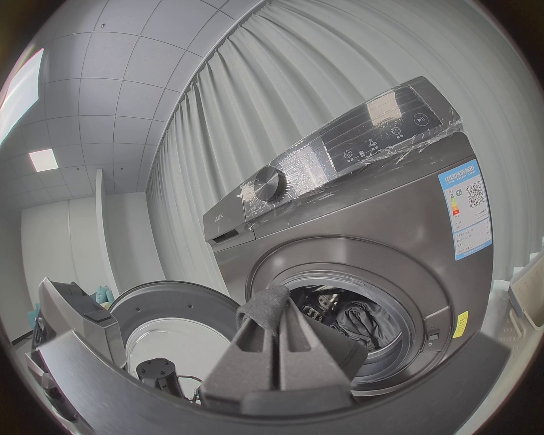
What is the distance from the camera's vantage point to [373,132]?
5.78 inches

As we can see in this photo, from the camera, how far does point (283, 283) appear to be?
0.930 ft

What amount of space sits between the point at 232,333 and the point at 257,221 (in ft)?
0.961

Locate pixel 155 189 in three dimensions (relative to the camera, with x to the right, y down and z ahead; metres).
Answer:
(-2.557, -0.610, 2.695)

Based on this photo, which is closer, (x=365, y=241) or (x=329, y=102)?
(x=365, y=241)

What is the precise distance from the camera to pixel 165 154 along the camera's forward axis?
215.3 centimetres

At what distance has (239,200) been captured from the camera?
31.6cm

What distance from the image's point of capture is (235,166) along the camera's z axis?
103.8 centimetres

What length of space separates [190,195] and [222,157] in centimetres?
69.4

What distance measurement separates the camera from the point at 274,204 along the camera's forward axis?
9.86 inches

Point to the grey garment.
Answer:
(265, 307)

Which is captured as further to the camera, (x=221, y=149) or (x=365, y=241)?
(x=221, y=149)

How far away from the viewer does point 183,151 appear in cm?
159.5

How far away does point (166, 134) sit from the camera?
2.130m

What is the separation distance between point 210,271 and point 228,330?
128.7 centimetres

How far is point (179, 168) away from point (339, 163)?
2.079m

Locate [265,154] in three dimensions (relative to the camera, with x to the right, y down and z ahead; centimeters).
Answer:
(-4.4, -39.6, 89.5)

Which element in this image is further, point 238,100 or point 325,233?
point 238,100
